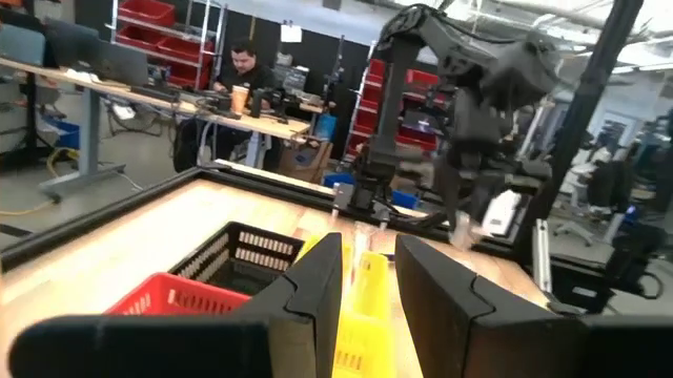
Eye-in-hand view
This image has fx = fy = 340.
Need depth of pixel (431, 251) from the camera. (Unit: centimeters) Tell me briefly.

8.9 cm.

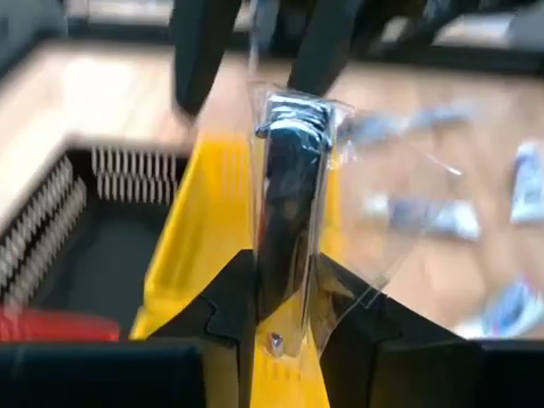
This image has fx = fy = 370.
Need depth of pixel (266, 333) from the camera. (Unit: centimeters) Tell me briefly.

9.3 cm.

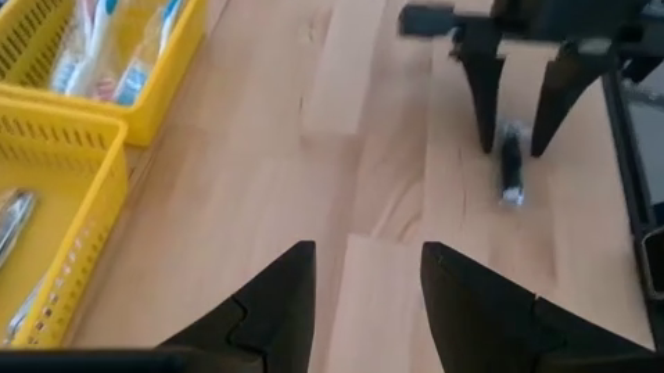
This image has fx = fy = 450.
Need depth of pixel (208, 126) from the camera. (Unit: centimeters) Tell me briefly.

32.2 cm.

